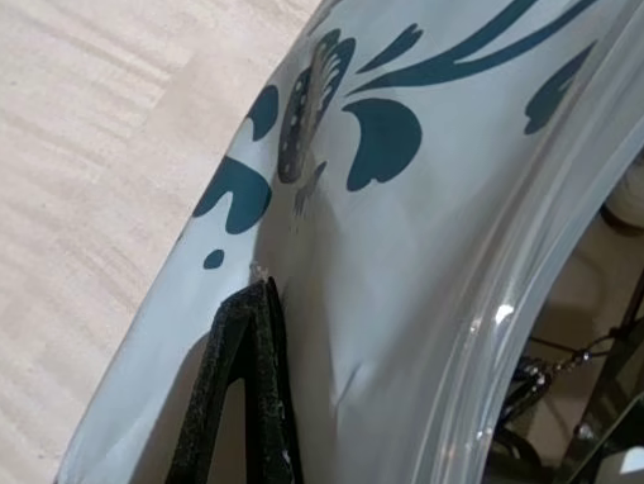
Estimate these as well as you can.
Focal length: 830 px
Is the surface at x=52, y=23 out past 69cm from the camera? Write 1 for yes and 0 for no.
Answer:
0
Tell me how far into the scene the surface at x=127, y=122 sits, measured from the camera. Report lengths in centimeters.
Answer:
Close to 28.6cm.
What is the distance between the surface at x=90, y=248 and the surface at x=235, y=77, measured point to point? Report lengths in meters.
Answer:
Best guess: 0.090m.
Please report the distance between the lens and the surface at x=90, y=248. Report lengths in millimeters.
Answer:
It's about 260mm away.
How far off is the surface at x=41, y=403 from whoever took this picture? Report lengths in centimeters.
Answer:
It's roughly 23.3cm from the lens.
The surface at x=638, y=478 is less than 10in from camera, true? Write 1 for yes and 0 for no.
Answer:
0
